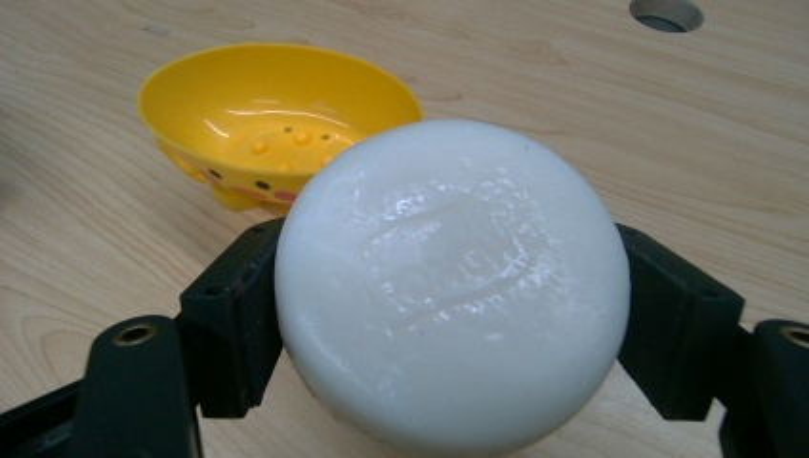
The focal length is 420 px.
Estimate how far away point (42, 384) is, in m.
0.169
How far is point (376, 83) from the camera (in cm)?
18.8
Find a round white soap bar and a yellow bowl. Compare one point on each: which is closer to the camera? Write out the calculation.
Round white soap bar: pixel (453, 271), depth: about 7.0 cm
Yellow bowl: pixel (256, 109), depth: about 20.7 cm
Depths: 7.0 < 20.7
Closer to the camera: round white soap bar
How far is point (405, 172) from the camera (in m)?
0.078
